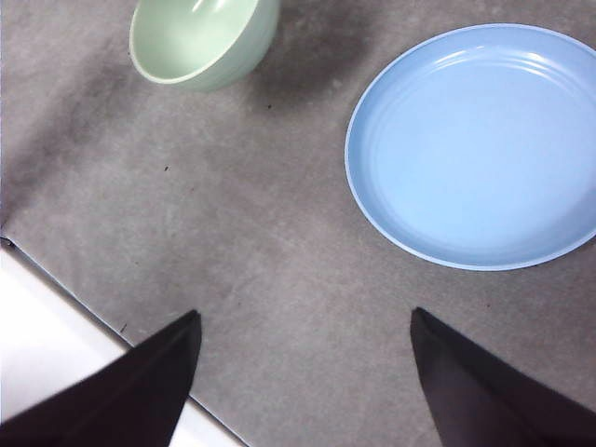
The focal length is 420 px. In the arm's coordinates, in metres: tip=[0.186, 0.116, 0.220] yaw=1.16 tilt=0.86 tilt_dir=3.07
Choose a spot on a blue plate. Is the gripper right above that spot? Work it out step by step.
Blue plate: pixel (475, 144)
Spot straight below the gripper: (405, 375)
Error right in the picture ≈ 0.071 m
Error up in the picture ≈ 0.166 m
Picture right, in the arm's axes = (cos(yaw), sin(yaw)) = (cos(1.16), sin(1.16)) = (0.399, 0.917)
Picture up, in the arm's axes = (-sin(yaw), cos(yaw)) = (-0.917, 0.399)
Move = error right × picture right + error up × picture up = 0.071 × (0.399, 0.917) + 0.166 × (-0.917, 0.399) = (-0.124, 0.131) m
Target = tip + move = (0.186, 0.116) + (-0.124, 0.131) = (0.062, 0.247) m
Length of the move = √((-0.124)² + 0.131²) = 0.180 m
Lined up (within 0.02 m)? 0.180 ≥ 0.02, so no
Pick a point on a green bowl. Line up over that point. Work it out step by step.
Green bowl: pixel (200, 37)
Spot straight below the gripper: (405, 375)
Error right in the picture ≈ -0.154 m
Error up in the picture ≈ 0.297 m
Picture right, in the arm's axes = (cos(yaw), sin(yaw)) = (cos(1.16), sin(1.16)) = (0.399, 0.917)
Picture up, in the arm's axes = (-sin(yaw), cos(yaw)) = (-0.917, 0.399)
Move = error right × picture right + error up × picture up = -0.154 × (0.399, 0.917) + 0.297 × (-0.917, 0.399) = (-0.334, -0.023) m
Target = tip + move = (0.186, 0.116) + (-0.334, -0.023) = (-0.148, 0.093) m
Length of the move = √((-0.334)² + (-0.023)²) = 0.335 m
Already lined up (within 0.02 m)? 0.335 ≥ 0.02, so no
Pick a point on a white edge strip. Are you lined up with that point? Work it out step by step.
White edge strip: pixel (56, 345)
Spot straight below the gripper: (405, 375)
Error right in the picture ≈ -0.316 m
Error up in the picture ≈ 0.031 m
Picture right, in the arm's axes = (cos(yaw), sin(yaw)) = (cos(1.16), sin(1.16)) = (0.399, 0.917)
Picture up, in the arm's axes = (-sin(yaw), cos(yaw)) = (-0.917, 0.399)
Move = error right × picture right + error up × picture up = -0.316 × (0.399, 0.917) + 0.031 × (-0.917, 0.399) = (-0.155, -0.277) m
Target = tip + move = (0.186, 0.116) + (-0.155, -0.277) = (0.031, -0.161) m
Length of the move = √((-0.155)² + (-0.277)²) = 0.317 m
Lined up (within 0.02 m)? 0.317 ≥ 0.02, so no
